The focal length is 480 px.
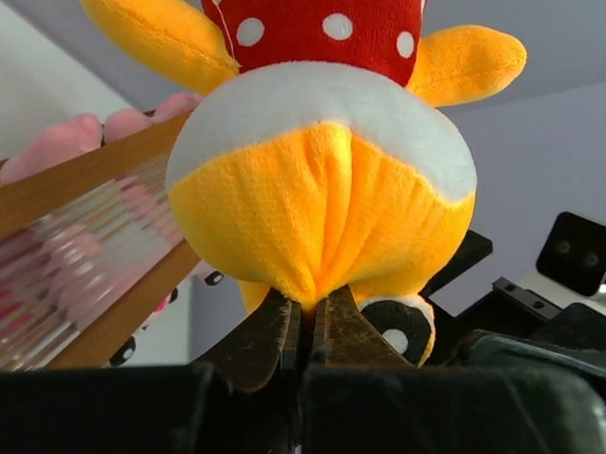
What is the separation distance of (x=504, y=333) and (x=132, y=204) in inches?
9.57

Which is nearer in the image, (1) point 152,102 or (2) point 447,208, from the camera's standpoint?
(2) point 447,208

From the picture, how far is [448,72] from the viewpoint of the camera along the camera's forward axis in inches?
5.67

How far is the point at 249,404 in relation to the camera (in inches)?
2.04

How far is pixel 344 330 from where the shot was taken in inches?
3.73

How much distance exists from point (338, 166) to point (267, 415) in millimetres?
59

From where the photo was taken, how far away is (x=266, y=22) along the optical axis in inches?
5.22

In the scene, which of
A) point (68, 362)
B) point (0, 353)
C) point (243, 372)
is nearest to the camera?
point (243, 372)

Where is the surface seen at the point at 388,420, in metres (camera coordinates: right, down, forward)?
(0.006, 0.013, 0.031)

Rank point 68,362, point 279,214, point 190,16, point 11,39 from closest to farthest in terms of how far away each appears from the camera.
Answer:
1. point 279,214
2. point 190,16
3. point 68,362
4. point 11,39

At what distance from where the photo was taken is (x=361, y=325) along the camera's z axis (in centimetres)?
9.7

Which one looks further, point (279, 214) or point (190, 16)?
point (190, 16)

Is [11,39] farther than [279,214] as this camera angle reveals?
Yes

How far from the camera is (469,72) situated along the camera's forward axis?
0.144 metres

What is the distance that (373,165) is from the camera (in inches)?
4.31

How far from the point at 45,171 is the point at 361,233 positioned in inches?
8.06

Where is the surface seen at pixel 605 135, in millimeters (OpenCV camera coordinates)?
(479, -145, 718)

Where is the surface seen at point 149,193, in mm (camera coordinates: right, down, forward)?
(-107, -23, 340)

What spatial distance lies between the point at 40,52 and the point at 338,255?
666 millimetres

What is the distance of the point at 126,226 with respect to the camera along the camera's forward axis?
315mm

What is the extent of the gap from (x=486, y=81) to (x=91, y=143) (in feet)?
1.043

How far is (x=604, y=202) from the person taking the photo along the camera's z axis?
0.682 m

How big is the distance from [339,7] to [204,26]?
0.040m
